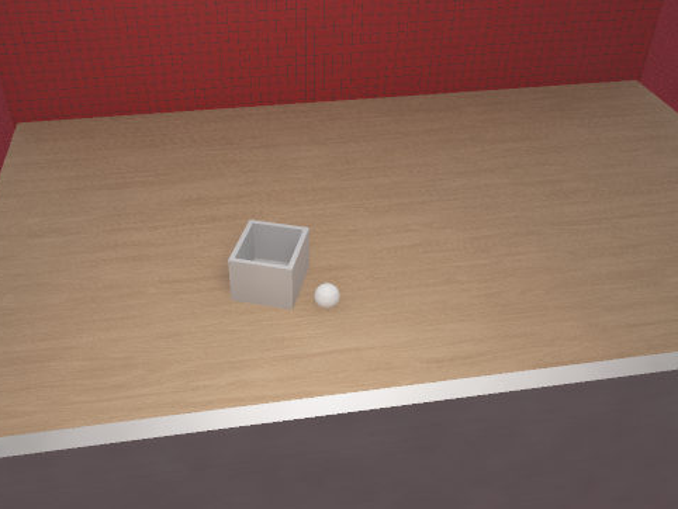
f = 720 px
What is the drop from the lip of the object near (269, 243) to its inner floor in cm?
7.2
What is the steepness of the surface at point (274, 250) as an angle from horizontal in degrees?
90
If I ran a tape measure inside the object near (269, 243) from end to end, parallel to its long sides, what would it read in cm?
9.6
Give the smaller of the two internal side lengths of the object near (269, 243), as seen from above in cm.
8.4
